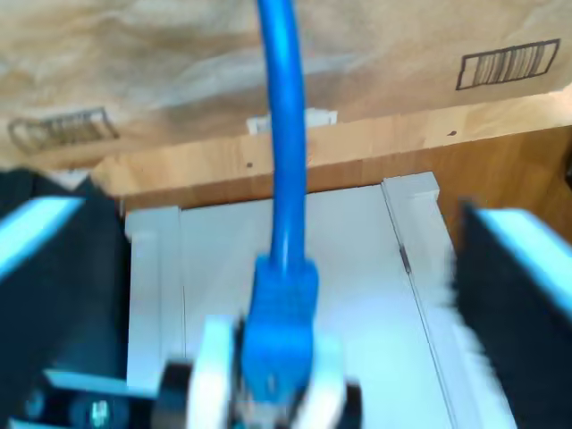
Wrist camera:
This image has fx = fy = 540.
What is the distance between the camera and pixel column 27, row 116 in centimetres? 40.7
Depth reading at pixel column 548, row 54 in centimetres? 43.5
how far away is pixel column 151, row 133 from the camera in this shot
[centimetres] 43.7
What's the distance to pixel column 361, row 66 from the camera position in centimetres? 40.9
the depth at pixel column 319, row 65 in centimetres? 40.5
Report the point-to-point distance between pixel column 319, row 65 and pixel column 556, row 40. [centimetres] 18.6
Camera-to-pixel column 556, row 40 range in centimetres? 42.3
